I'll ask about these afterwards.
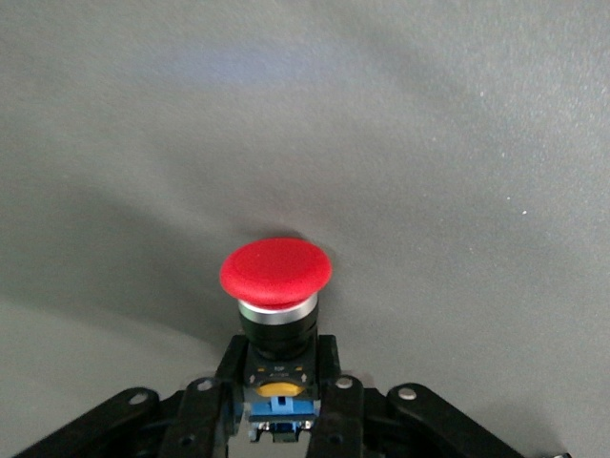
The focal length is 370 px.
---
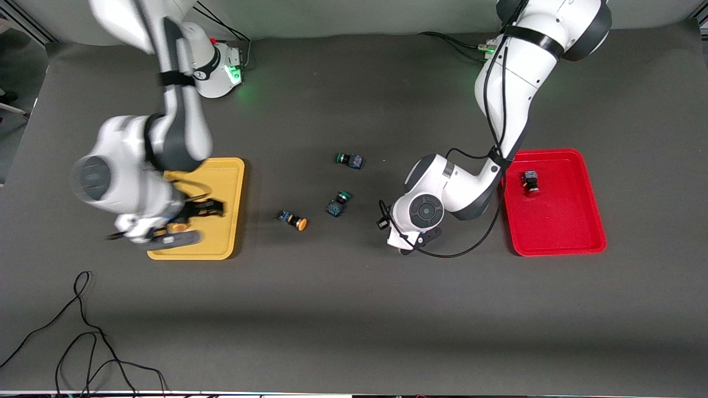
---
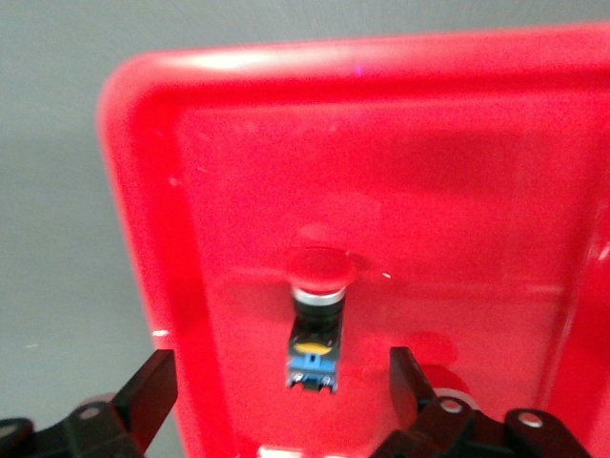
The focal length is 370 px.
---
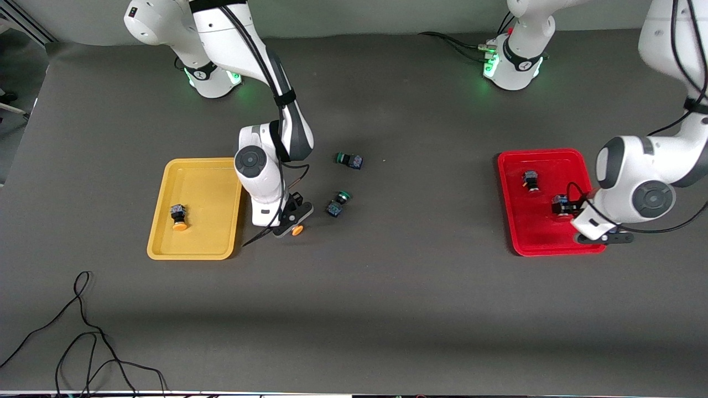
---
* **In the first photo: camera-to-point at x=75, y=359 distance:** 7.2 inches
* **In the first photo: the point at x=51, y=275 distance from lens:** 6.3 inches
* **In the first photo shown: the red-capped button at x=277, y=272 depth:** 4.8 inches
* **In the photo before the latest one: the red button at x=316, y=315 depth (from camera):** 7.6 inches
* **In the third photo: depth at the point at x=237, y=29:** 6.8 inches
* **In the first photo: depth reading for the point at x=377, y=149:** 5.1 inches
